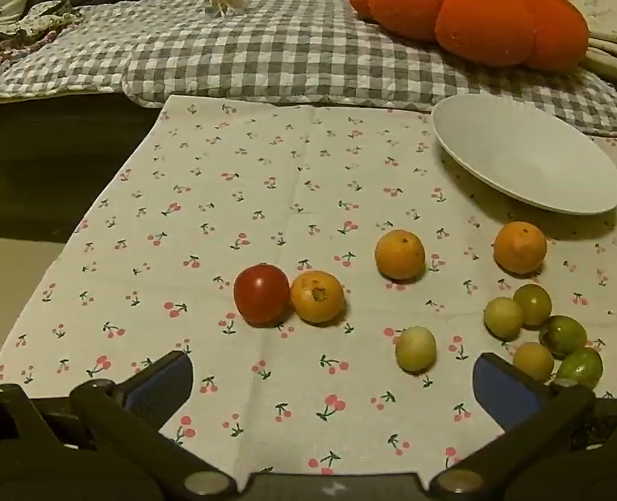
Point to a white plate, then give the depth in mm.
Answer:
(530, 154), 418 mm

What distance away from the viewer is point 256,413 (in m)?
0.231

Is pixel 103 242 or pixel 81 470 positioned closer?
pixel 81 470

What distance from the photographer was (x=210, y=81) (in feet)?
1.602

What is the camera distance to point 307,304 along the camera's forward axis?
26.5 centimetres

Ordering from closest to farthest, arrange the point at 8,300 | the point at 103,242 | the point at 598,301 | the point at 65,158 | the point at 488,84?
1. the point at 598,301
2. the point at 103,242
3. the point at 488,84
4. the point at 65,158
5. the point at 8,300

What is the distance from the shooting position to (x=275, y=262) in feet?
1.034

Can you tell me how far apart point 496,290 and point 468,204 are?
0.095 m

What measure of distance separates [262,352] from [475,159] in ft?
0.896

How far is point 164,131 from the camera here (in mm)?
458

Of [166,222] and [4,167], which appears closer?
[166,222]

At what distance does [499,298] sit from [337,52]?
36.7cm

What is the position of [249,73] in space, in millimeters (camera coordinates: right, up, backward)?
(-72, 212, -484)

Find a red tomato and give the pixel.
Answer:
(261, 293)

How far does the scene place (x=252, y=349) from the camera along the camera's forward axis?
261 mm

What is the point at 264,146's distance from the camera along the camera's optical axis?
431 mm

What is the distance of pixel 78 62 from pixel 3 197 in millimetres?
332

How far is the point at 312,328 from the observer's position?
0.273m

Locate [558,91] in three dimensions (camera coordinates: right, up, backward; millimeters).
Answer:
(330, 214, -478)
